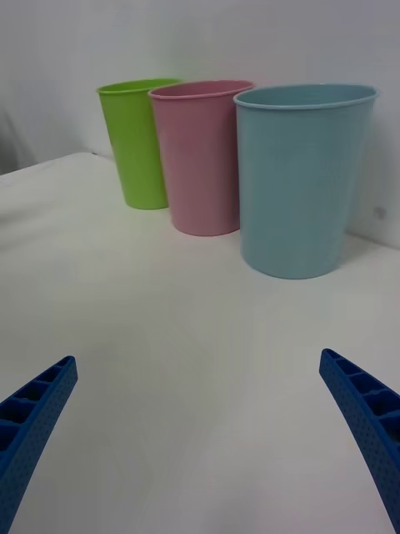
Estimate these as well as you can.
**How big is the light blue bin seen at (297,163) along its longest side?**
26.8 centimeters

